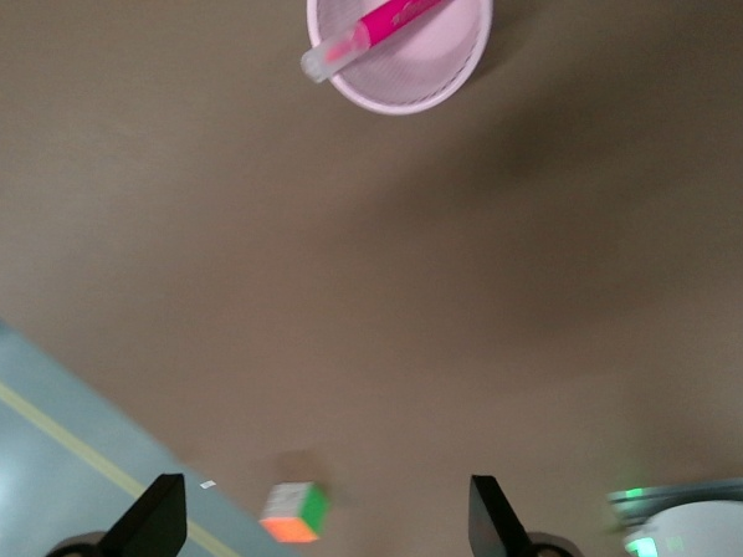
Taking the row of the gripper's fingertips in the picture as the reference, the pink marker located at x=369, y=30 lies above it.
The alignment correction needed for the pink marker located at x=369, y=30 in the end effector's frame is 1.5 cm right and 19.5 cm up.
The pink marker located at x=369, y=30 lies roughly 21.9 cm from the fingertips.
